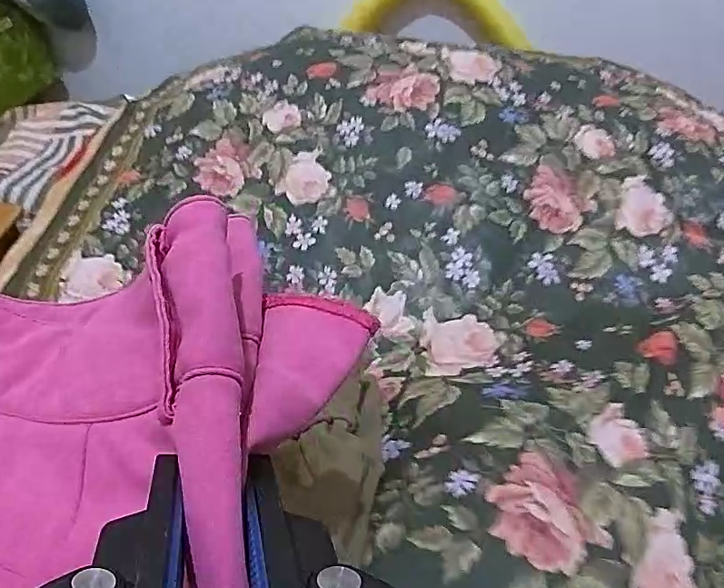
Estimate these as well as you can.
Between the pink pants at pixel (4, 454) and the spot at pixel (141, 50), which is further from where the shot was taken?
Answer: The spot at pixel (141, 50), by depth.
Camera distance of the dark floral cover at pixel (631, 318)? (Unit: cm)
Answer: It's about 33.5 centimetres away.
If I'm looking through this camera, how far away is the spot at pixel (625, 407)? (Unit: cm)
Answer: 26.3 centimetres.
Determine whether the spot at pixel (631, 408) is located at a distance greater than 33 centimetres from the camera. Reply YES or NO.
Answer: NO.
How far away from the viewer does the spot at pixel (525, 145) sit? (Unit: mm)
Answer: 434 millimetres, roughly.
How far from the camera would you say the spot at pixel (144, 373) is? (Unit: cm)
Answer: Roughly 14.9 centimetres from the viewpoint.
